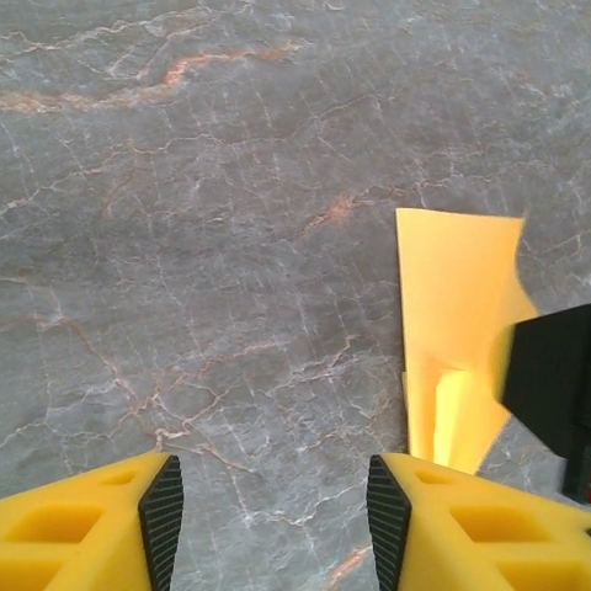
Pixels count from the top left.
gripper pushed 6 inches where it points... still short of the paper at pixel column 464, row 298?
Yep.
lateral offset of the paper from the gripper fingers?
4.5 inches right.
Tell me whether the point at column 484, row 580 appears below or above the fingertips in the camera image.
Below.
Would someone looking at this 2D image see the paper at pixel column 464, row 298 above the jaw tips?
Yep.
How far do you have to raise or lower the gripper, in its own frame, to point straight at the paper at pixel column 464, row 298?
2.2 inches down.
